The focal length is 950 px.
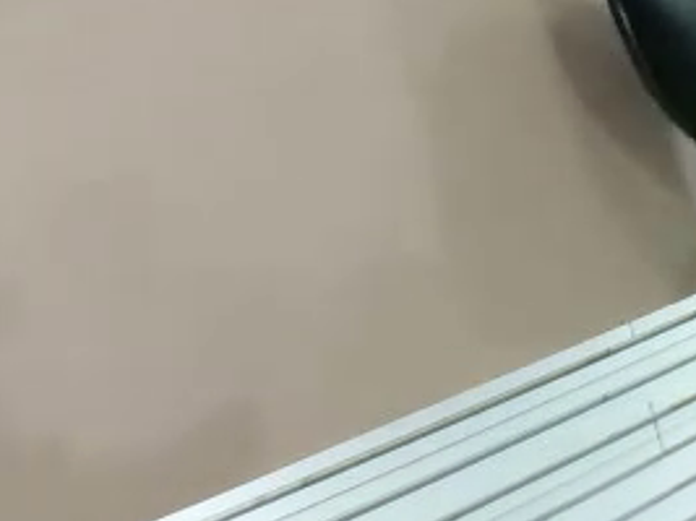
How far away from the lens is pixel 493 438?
613 mm

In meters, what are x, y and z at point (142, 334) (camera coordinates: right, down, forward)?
(-0.088, 0.030, 0.397)

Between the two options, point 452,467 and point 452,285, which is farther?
point 452,467

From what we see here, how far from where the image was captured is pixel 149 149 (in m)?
0.402

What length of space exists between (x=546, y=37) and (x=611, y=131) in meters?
0.062

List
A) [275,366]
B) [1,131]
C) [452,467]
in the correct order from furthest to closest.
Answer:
[452,467] → [275,366] → [1,131]

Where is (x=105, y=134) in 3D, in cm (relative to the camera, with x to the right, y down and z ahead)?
(-10.5, -5.4, 39.5)

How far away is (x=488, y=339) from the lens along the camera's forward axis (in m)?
0.457

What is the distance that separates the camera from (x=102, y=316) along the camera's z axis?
39.2 cm

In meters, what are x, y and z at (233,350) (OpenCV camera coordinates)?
(-0.051, 0.039, 0.411)

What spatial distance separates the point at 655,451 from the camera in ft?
2.164

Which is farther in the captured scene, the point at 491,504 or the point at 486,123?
the point at 491,504

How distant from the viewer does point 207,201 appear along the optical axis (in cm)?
41.0

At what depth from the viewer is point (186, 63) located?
1.340 feet

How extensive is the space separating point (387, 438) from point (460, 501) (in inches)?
2.68

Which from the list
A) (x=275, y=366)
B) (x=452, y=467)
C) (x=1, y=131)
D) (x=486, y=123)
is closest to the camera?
(x=1, y=131)

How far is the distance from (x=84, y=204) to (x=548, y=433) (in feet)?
1.217

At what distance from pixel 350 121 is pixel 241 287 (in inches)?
3.62

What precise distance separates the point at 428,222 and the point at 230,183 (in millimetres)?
97

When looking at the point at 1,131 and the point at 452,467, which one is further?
the point at 452,467

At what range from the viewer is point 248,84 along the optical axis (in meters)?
0.418

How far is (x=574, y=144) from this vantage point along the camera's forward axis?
47.9cm

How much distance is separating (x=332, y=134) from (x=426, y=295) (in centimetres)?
8.8
